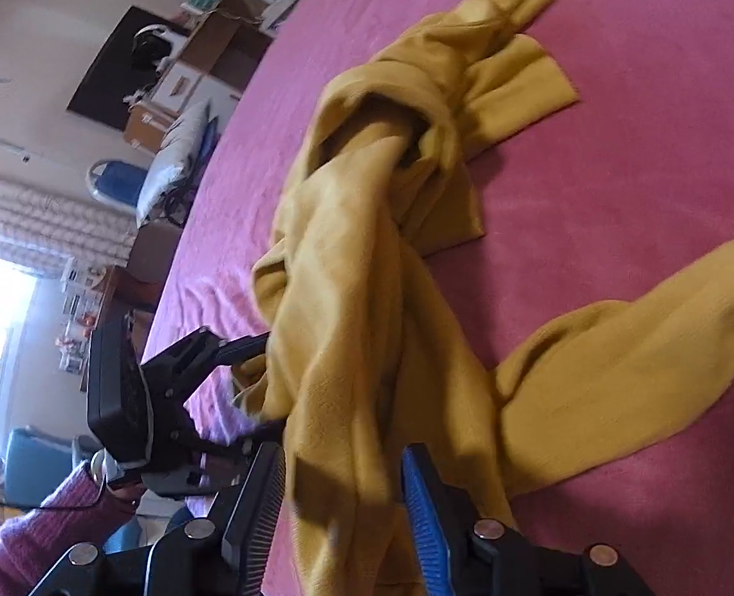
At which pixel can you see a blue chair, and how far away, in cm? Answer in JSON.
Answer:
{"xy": [116, 182], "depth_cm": 129.4}

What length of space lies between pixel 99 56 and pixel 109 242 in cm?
109.3

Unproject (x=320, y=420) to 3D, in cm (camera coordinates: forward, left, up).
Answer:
(12.2, 1.5, -3.9)

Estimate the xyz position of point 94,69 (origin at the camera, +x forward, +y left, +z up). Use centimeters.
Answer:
(147.0, 139.9, 129.3)

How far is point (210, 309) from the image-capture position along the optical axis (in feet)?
1.28

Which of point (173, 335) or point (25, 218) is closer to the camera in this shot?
point (173, 335)

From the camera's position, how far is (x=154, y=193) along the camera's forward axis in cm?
116.7

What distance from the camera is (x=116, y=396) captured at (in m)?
0.16

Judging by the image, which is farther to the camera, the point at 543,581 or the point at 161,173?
the point at 161,173

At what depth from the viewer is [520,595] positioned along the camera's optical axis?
51 mm

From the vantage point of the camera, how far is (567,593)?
0.06 m

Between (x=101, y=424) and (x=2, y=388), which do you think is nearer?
(x=101, y=424)

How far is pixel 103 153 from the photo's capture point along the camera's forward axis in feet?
5.43

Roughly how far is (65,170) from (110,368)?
6.513 feet

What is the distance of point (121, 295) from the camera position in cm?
142.0

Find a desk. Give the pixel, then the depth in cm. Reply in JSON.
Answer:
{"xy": [194, 67], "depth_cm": 156.0}

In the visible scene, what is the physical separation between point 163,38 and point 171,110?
1.525 feet

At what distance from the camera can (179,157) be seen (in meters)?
1.16

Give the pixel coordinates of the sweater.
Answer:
(361, 350)

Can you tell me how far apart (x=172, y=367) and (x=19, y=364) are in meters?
1.93
